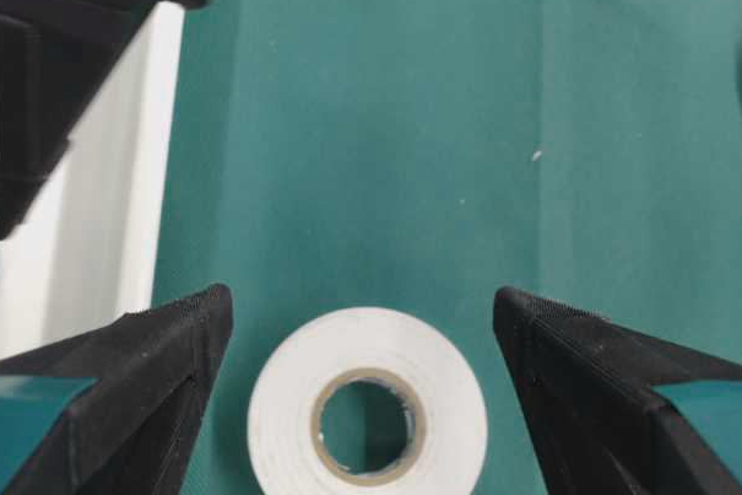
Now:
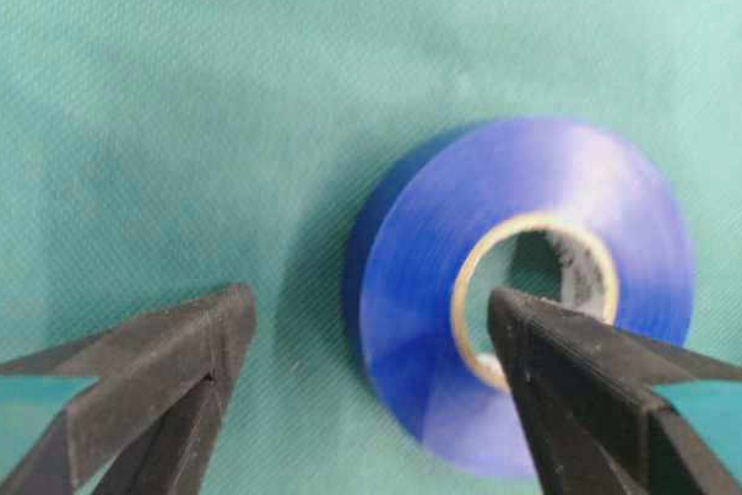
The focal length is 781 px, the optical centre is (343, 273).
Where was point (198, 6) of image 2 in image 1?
out of view
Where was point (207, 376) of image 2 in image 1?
on the gripper
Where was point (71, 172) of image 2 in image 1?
[634, 25]
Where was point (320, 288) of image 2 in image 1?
out of view
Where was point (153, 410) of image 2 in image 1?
on the gripper
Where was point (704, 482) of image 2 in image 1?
on the gripper
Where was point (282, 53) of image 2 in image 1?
out of view
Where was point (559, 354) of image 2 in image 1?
on the gripper
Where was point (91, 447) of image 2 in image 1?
on the gripper
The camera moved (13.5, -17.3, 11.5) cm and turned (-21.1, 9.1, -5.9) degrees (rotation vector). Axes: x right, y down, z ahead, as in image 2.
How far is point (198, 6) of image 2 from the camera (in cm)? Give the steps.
Same point in image 1: out of view, so can't triangulate
Depth ≈ 15.0 cm
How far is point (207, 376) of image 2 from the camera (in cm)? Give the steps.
Same point in image 1: it moves with the camera, so can't triangulate
Depth ≈ 14.7 cm
